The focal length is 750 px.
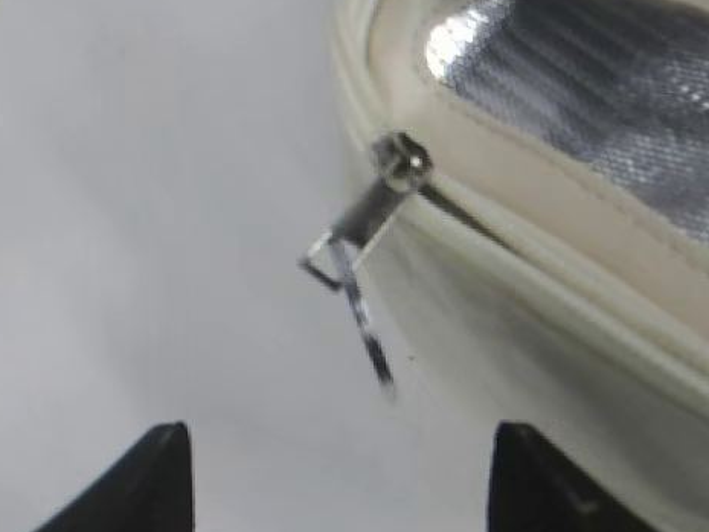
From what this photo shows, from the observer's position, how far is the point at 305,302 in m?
0.276

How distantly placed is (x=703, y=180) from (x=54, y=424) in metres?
0.236

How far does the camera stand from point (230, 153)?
1.026 ft

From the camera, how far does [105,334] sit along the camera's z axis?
0.286 metres

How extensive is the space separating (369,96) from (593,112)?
0.125 ft

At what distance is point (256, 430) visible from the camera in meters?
0.259

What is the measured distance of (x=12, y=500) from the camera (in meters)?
0.264

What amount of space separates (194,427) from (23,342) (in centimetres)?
8.4

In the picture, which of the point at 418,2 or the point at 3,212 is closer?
the point at 418,2

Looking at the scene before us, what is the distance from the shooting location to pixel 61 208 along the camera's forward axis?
31.8cm

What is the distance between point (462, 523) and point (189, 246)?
147 mm

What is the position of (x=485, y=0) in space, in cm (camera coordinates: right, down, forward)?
(2.4, -4.9, 14.1)

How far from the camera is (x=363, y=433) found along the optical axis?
0.251 m

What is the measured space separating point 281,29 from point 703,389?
27.1 centimetres

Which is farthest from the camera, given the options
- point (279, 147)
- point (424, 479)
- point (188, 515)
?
point (279, 147)

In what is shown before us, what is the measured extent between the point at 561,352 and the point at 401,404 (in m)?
0.131

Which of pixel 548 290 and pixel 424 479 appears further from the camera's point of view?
pixel 424 479

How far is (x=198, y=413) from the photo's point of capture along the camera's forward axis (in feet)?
0.870

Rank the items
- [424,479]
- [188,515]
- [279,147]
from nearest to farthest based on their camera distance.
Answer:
[188,515]
[424,479]
[279,147]

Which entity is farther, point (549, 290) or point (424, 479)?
point (424, 479)

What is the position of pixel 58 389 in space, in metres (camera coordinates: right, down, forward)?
(-0.112, 0.047, 0.280)

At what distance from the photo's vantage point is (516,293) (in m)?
0.122

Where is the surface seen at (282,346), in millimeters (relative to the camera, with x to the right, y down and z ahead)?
(-26, 29, 270)
